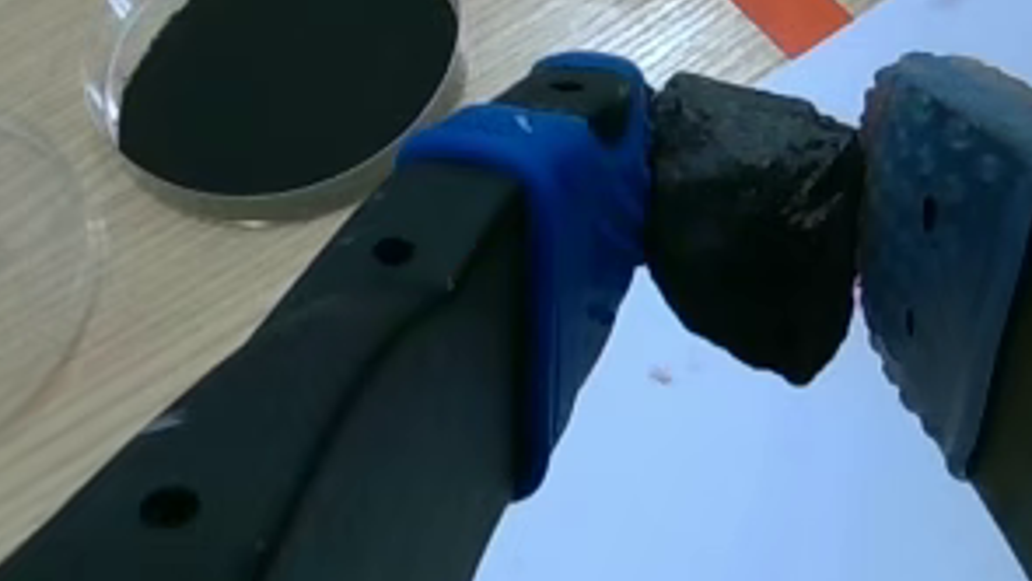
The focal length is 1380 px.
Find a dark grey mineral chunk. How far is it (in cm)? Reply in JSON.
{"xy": [753, 176], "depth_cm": 13.9}
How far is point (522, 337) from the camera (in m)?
0.119
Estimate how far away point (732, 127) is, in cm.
14.2
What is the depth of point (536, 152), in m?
0.118
